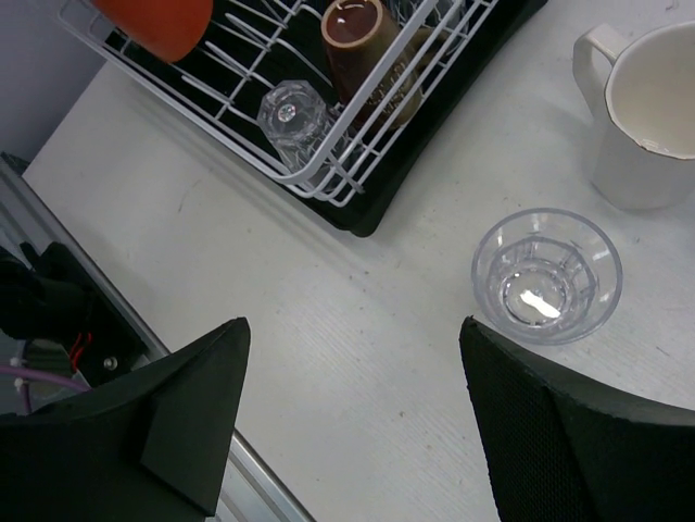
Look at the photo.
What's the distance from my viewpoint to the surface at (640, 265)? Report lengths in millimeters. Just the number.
309
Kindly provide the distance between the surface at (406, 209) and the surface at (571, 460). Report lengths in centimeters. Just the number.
32
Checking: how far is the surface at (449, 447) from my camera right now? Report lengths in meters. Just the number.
0.33
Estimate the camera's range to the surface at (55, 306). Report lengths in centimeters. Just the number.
41
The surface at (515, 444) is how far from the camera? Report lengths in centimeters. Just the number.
10
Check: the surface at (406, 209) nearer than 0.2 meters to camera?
no
